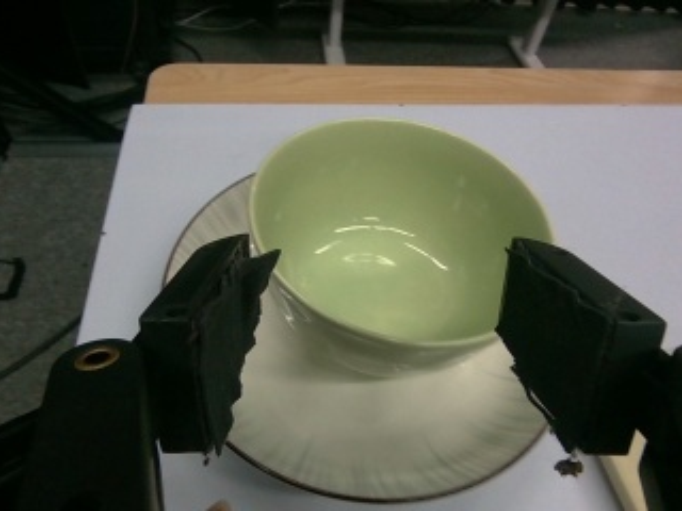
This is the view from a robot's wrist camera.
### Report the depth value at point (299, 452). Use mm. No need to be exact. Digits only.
176

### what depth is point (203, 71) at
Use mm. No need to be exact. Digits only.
403

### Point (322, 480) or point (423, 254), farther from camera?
point (423, 254)

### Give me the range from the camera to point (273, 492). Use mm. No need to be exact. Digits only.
179

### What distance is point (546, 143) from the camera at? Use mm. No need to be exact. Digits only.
349

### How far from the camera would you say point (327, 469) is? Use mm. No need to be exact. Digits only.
170

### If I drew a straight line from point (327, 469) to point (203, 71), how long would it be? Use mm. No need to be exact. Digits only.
355

